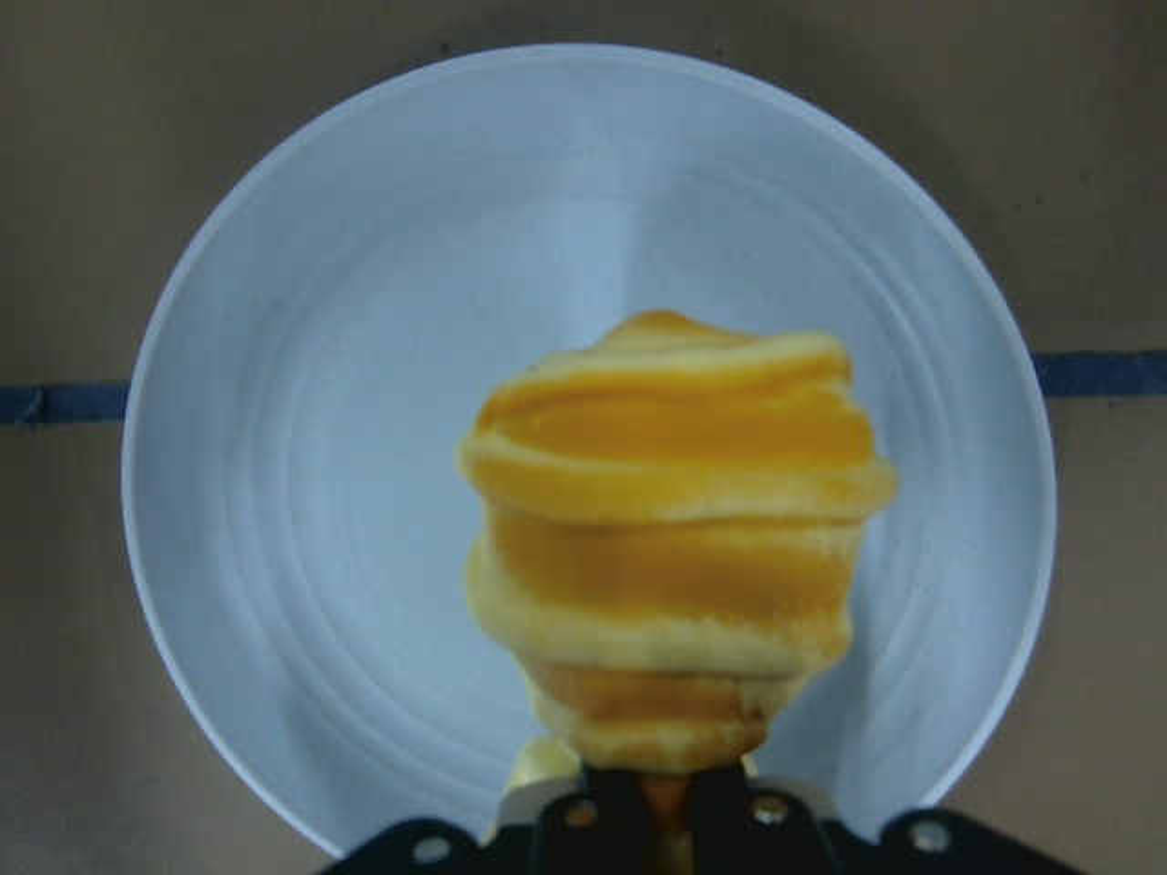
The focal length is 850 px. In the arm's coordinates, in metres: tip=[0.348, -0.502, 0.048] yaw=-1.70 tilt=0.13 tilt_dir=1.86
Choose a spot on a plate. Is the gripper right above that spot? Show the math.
Plate: pixel (467, 219)
Spot straight below the gripper: (659, 633)
Error right in the image ≈ -0.040 m
Error up in the image ≈ 0.102 m
Image right, in the arm's axes = (cos(yaw), sin(yaw)) = (cos(-1.70), sin(-1.70)) = (-0.129, -0.992)
Image up, in the arm's axes = (-sin(yaw), cos(yaw)) = (0.992, -0.129)
Move = error right * image right + error up * image up = -0.040 * (-0.129, -0.992) + 0.102 * (0.992, -0.129) = (0.106, 0.027) m
New position = tip + move = (0.348, -0.502) + (0.106, 0.027) = (0.454, -0.475) m
Length of the move = sqrt(0.106^2 + 0.027^2) = 0.109 m
Lined up (within 0.02 m)? 0.109 >= 0.02, so no
